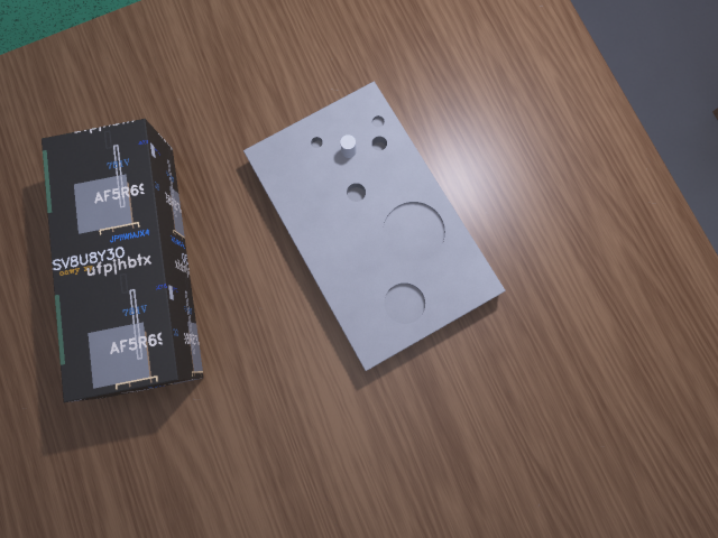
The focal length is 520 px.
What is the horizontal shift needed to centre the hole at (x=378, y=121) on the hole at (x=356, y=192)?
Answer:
2.7 inches
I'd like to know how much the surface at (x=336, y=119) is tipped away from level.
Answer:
0°
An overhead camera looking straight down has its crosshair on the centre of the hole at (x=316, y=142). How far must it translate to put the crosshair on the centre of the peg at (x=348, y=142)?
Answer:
1.2 inches
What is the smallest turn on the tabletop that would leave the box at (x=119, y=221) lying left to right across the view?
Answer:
79°
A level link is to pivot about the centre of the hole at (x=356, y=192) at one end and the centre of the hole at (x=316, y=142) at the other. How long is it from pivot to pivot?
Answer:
2.3 inches
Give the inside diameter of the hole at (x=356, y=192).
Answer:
0.7 inches
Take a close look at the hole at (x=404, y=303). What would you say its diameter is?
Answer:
1.3 inches
